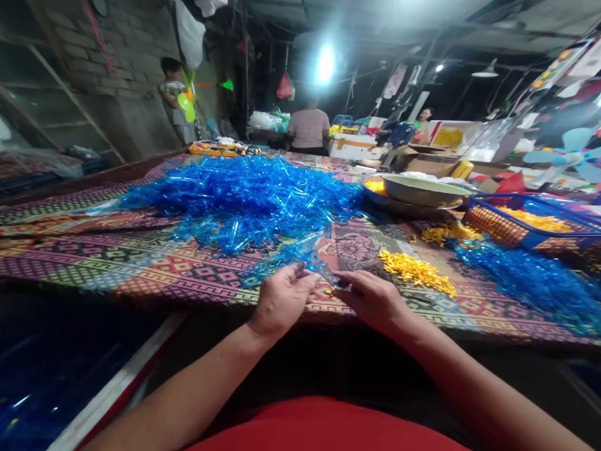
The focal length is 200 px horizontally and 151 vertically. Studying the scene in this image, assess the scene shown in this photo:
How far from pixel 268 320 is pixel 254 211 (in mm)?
404

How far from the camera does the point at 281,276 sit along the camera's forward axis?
10.43 inches

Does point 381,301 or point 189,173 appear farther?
point 189,173

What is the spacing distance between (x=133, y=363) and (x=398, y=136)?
1420 mm

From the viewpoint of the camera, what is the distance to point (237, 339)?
21.8 centimetres

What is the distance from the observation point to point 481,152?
4.054 feet

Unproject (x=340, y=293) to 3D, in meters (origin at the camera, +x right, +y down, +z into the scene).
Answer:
(0.059, 0.133, 0.294)

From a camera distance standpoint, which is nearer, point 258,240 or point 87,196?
point 258,240

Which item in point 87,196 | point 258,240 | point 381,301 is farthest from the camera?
point 87,196

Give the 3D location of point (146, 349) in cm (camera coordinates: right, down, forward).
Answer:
(-27.3, 29.3, 34.3)

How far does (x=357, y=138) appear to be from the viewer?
7.705ft

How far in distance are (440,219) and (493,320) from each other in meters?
0.474

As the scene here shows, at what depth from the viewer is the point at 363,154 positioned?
2382 millimetres

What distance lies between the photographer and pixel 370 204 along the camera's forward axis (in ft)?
2.337

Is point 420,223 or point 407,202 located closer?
point 407,202

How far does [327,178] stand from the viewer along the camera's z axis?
29.13 inches

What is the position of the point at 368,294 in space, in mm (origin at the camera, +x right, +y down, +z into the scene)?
(88, 121, 262)

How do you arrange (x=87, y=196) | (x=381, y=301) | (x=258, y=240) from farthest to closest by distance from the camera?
(x=87, y=196) → (x=258, y=240) → (x=381, y=301)

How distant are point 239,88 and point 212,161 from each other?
6.595m

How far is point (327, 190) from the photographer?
2.251ft

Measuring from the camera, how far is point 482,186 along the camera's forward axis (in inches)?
36.31

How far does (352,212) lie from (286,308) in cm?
51.3

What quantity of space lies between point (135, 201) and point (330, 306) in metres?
0.597
